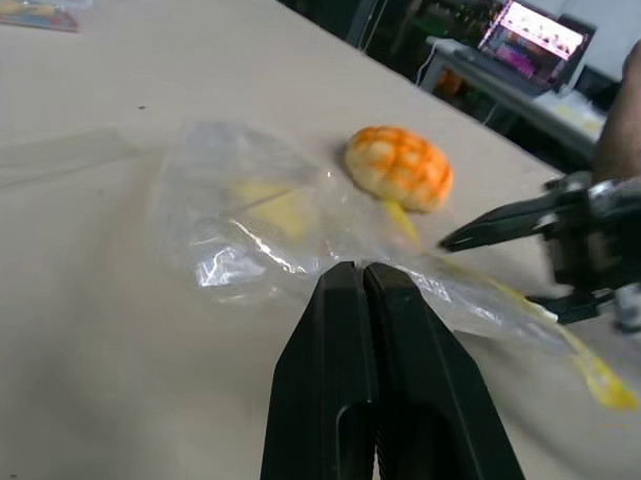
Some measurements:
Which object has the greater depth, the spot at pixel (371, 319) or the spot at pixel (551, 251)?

spot at pixel (551, 251)

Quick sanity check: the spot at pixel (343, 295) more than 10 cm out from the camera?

No.

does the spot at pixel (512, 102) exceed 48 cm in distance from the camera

Yes.

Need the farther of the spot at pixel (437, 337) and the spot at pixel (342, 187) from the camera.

spot at pixel (342, 187)

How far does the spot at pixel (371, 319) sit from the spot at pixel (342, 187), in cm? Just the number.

23.1

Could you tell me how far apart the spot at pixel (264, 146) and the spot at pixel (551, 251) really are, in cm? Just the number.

19.2

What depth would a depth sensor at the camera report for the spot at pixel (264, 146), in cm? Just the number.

28.8

